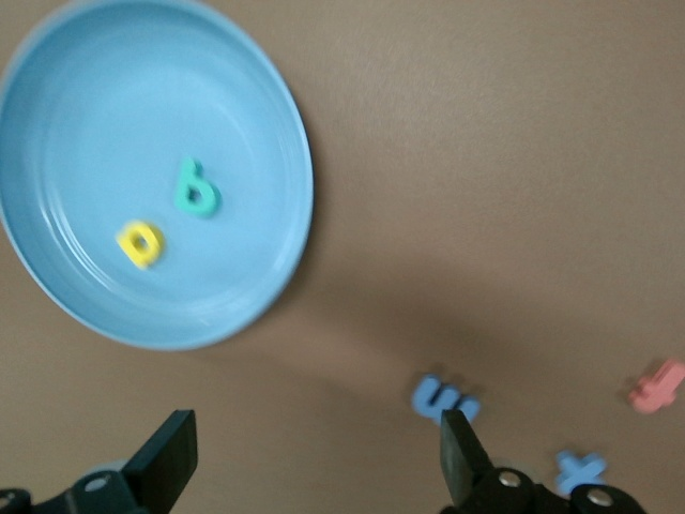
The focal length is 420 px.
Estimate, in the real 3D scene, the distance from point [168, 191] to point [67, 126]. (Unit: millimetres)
75 mm
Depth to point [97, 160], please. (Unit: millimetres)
260 mm
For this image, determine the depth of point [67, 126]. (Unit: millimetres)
257 mm
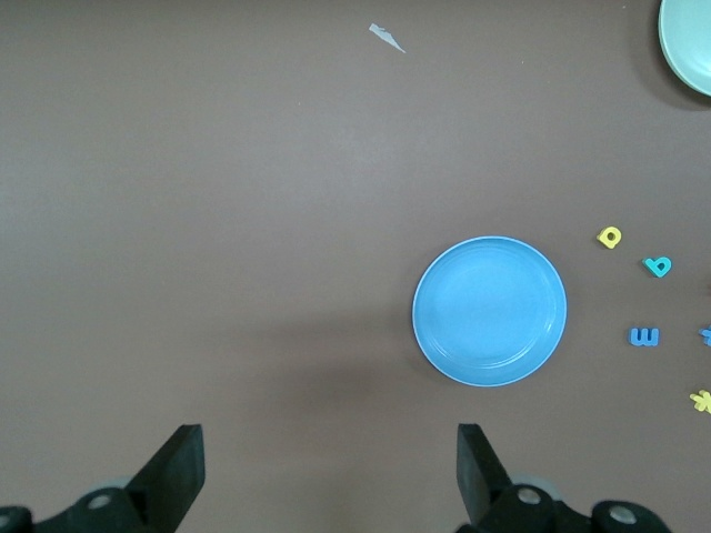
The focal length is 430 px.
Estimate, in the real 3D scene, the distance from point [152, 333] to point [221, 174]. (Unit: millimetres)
234 mm
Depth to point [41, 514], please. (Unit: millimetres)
607 mm
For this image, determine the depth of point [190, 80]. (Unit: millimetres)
542 mm
